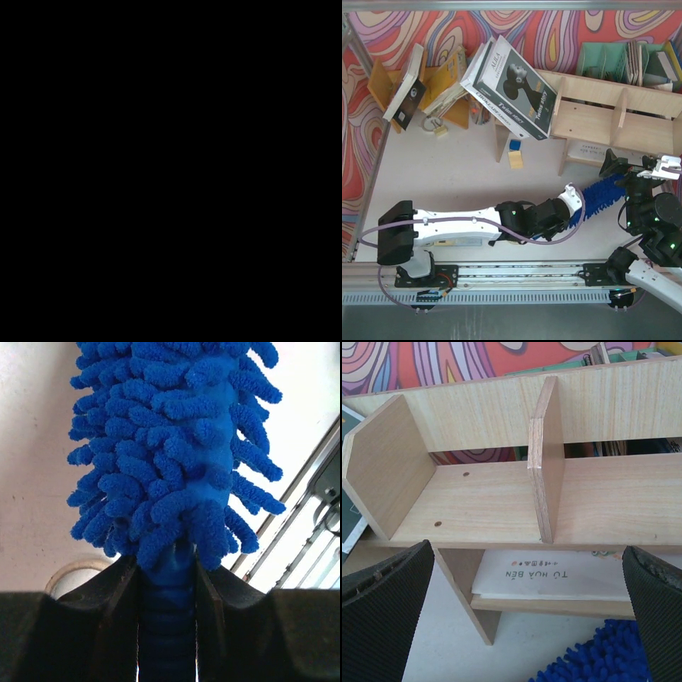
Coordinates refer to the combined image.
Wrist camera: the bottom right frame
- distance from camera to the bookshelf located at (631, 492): 32.4 cm.
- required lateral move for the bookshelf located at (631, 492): Right.
